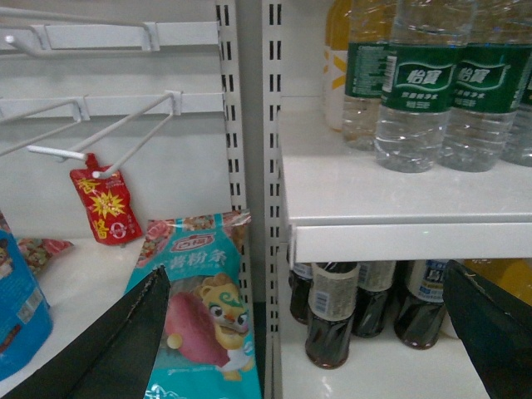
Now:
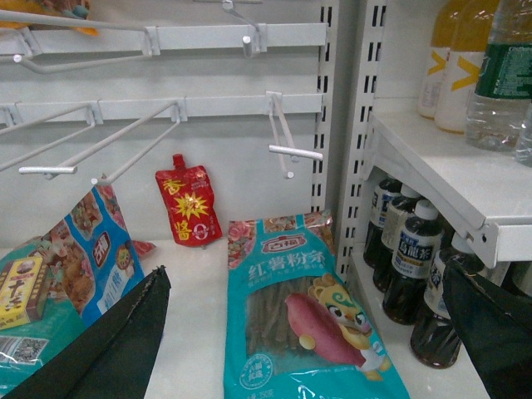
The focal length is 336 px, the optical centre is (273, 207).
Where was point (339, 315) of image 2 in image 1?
[218, 315]
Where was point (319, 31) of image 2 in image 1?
[211, 29]
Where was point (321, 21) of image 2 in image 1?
[217, 19]
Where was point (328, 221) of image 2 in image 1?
[246, 220]
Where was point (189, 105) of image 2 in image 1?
[90, 105]
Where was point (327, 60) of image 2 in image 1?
[229, 59]
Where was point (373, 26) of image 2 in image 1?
[271, 24]
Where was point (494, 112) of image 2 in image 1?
[358, 111]
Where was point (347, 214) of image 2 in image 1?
[269, 213]
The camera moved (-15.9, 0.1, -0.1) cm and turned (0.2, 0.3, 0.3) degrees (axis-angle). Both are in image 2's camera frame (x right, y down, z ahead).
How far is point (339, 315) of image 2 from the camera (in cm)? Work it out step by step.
Same point in image 1: (218, 315)
Lens distortion: small
Corrected for the turn = (218, 315) rotated by (-0.2, -0.3, -0.3) degrees = (217, 317)
Disparity in x = 217 − 339 = -122 px
Pixels from centre = 217 − 273 = -56 px
Depth = (focal length × move right − pixels from centre × move ahead) / disparity = (336 × (-15.9) − (-56) × (-0.1)) / (-122) = (-5342.4 − 5.6) / (-122) = -5348 / (-122) = 43.8 cm
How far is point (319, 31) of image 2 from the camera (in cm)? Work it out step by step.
Same point in image 1: (211, 29)
Lens distortion: small
Corrected for the turn = (211, 29) rotated by (-0.2, -0.3, -0.3) degrees = (208, 31)
Disparity in x = 208 − 319 = -111 px
Pixels from centre = 208 − 273 = -65 px
Depth = (focal length × move right − pixels from centre × move ahead) / disparity = (336 × (-15.9) − (-65) × (-0.1)) / (-111) = (-5342.4 − 6.5) / (-111) = -5348.9 / (-111) = 48.2 cm
